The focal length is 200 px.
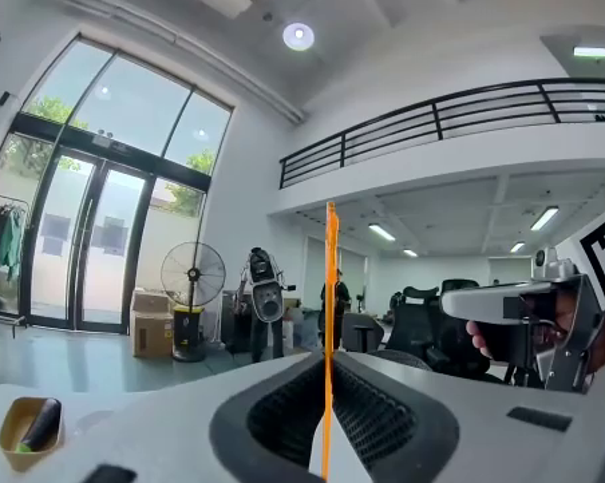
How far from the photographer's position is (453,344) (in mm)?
1126

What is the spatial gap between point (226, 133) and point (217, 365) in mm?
4092

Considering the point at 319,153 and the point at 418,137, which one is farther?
the point at 319,153

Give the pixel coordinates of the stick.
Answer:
(329, 313)

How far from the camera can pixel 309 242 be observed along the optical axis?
17.283ft

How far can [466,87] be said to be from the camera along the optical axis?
79.32 inches

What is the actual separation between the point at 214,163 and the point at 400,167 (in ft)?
10.977

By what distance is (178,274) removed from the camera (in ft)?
8.073

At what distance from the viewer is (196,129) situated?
11.663ft

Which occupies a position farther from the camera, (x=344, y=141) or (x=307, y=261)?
(x=307, y=261)

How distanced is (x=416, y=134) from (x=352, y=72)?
257.0 centimetres

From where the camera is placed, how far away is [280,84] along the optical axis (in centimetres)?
443.9

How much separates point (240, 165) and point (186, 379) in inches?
145.19

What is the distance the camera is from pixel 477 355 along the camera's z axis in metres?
1.027

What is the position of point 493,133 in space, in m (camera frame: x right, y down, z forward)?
(2.119, -1.295, 1.565)

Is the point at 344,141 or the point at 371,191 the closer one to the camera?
the point at 371,191

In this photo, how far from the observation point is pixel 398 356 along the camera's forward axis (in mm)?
1077

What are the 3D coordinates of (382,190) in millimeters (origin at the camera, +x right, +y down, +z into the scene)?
(1108, -732, 2671)
